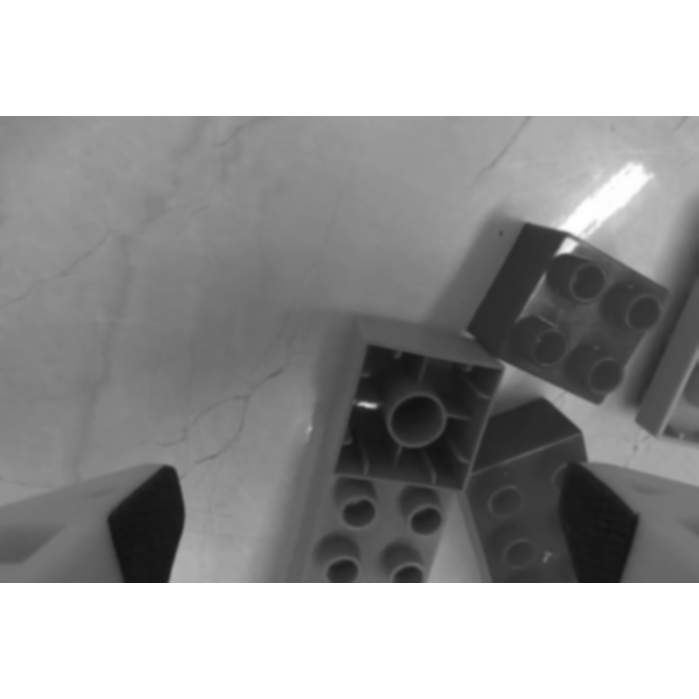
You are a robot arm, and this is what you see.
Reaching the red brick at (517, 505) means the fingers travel 3.5 centimetres right, 2.4 centimetres down and 1.7 centimetres forward.
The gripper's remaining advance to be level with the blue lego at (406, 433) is 1.9 centimetres.
